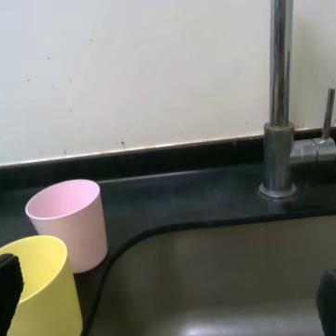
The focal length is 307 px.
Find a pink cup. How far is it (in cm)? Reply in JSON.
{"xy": [67, 222], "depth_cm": 29.5}
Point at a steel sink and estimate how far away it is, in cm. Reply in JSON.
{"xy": [264, 281], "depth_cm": 30.6}
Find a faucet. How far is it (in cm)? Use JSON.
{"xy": [278, 103], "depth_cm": 37.3}
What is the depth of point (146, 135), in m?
0.501
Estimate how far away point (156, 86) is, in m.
0.468
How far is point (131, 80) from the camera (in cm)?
46.5
